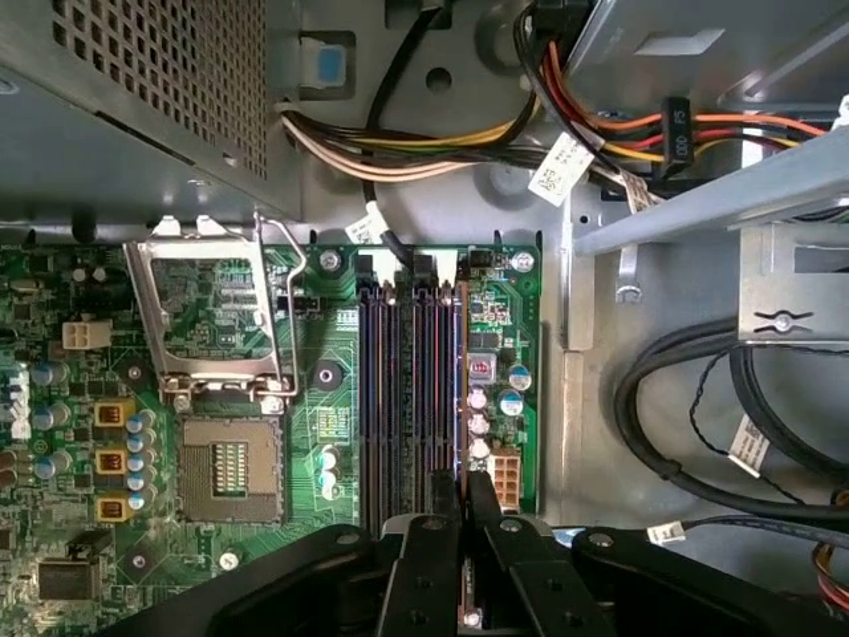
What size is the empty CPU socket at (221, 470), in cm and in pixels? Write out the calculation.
Actual span ≈ 3.9 cm
Opposite edges: (179, 470), (280, 470)
Span in pixels = 280 - 179 = 101 px
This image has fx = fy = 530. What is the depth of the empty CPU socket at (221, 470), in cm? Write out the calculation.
Distance = focal length · actual span / span in pixels = 530 · 3.9 / 101 = 20.5 cm
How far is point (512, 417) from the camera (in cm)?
19.7
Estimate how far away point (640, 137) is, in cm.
17.2
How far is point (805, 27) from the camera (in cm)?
12.8
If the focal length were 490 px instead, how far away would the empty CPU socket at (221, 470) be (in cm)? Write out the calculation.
Distance = focal length · actual span / span in pixels = 490 · 3.9 / 101 = 18.9 cm
